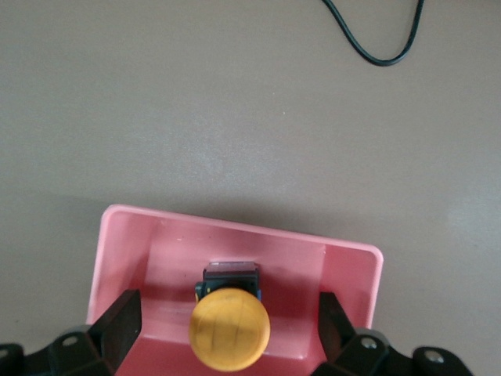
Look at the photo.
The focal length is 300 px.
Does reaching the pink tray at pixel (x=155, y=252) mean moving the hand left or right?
The lateral correction needed for the pink tray at pixel (x=155, y=252) is to the left.
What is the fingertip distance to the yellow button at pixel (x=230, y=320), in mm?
The distance separating the yellow button at pixel (x=230, y=320) from the fingertips is 24 mm.
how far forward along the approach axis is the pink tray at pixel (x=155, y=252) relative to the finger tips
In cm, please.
Moving straight along its axis, the tool tip reaches the level of the pink tray at pixel (x=155, y=252) after 5.5 cm.
